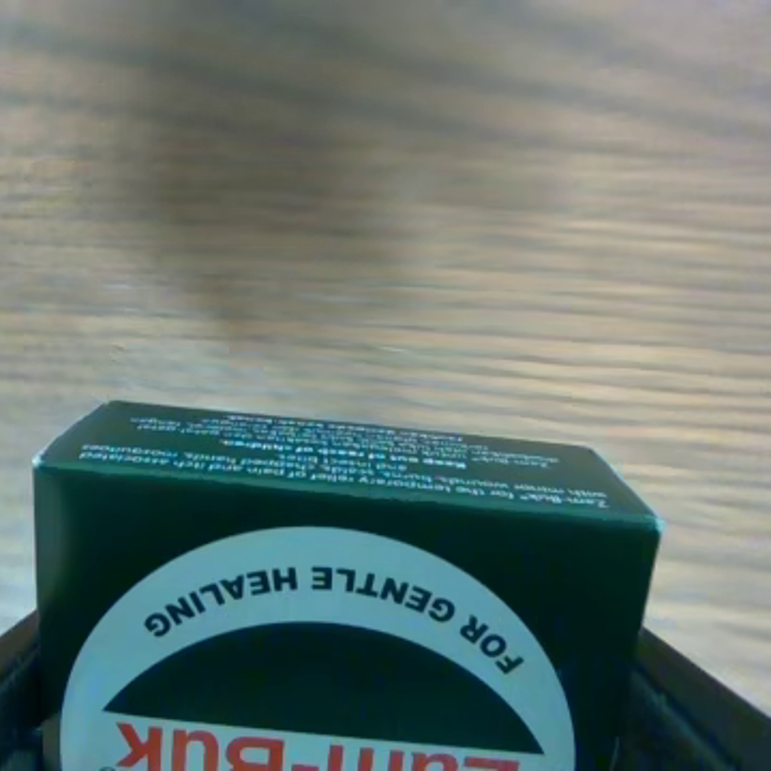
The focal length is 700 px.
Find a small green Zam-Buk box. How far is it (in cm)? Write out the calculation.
Position in the image: (343, 592)
Endpoints: (39, 586), (647, 586)
Apparent size = 647 - 39 = 608 px
Real size: about 6.2 cm
Depth = focal length * real size / apparent size = 700 * 6.2 / 608 = 7.1 cm
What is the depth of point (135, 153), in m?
0.194
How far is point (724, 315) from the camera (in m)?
0.208
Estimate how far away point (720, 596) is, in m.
0.219
